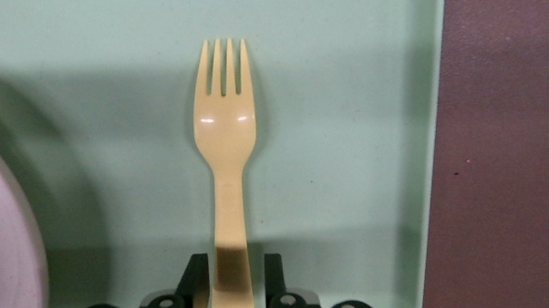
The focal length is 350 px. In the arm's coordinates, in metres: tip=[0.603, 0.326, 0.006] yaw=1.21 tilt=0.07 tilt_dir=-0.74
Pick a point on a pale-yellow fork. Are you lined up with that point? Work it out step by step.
Pale-yellow fork: at (225, 140)
Where the gripper would land: (236, 273)
Error right in the image ≈ -0.002 m
Error up in the image ≈ 0.064 m
Image right, in the arm's axes = (cos(yaw), sin(yaw)) = (cos(1.21), sin(1.21)) = (0.353, 0.936)
Image up, in the arm's axes = (-sin(yaw), cos(yaw)) = (-0.936, 0.353)
Move = error right · image right + error up · image up = -0.002 · (0.353, 0.936) + 0.064 · (-0.936, 0.353) = (-0.061, 0.021) m
Target = tip + move = (0.603, 0.326) + (-0.061, 0.021) = (0.542, 0.347) m
Distance to move = √((-0.061)² + 0.021²) = 0.065 m
Lined up (within 0.02 m)? 0.065 ≥ 0.02, so no
